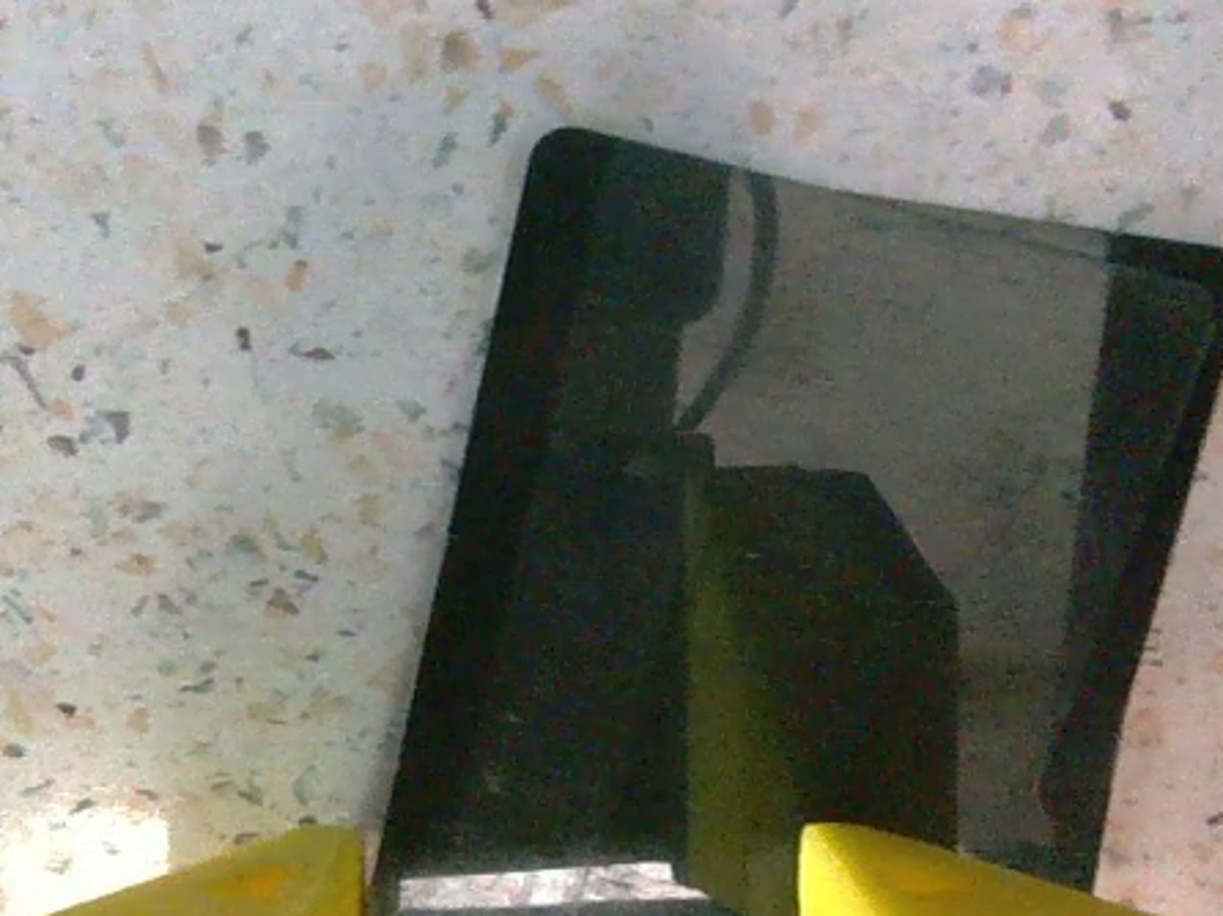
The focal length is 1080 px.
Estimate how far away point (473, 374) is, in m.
0.083
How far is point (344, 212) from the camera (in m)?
0.080
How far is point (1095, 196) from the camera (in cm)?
8.1
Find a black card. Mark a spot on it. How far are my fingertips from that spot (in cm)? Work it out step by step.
Where the fingertips would meet: at (582, 879), depth ≈ 9.3 cm
Black card: at (840, 552), depth ≈ 8.6 cm
Ahead = object depth - fingertip depth = 8.6 - 9.3 = -0.7 cm
Right of the fingertips ≈ 2.1 cm
Down from the fingertips ≈ -2.9 cm
Straight-line distance = √(ahead² + right² + down²) = √((-0.7)² + 2.1² + (-2.9)²) = 3.6 cm
